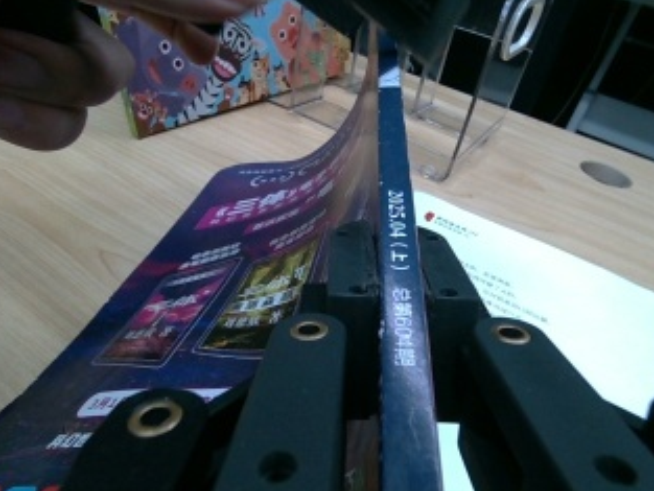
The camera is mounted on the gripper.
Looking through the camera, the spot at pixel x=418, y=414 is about 6 centimetres away.
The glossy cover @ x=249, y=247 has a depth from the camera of 25 centimetres.
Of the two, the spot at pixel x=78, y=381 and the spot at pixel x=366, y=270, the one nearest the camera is the spot at pixel x=366, y=270.
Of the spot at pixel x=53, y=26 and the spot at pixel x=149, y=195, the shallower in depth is the spot at pixel x=53, y=26.
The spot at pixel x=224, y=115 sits 40 centimetres from the camera.
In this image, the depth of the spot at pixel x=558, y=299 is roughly 21 centimetres.
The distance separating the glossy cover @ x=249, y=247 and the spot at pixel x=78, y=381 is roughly 10 centimetres.
